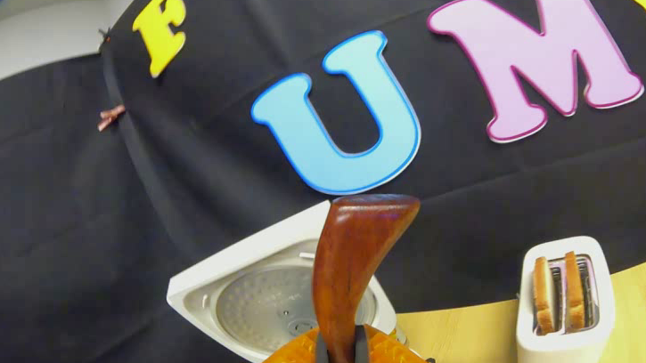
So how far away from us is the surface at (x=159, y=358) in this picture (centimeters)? It's 69.0 cm away.
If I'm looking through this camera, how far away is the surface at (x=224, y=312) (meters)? 0.298 m.
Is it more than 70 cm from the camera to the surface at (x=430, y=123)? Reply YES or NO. NO.
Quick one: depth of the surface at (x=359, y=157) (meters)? Its depth is about 0.566 m.
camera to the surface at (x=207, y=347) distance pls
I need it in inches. Estimated at 33.8 in.
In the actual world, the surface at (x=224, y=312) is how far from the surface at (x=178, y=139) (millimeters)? I'd say 558 mm.
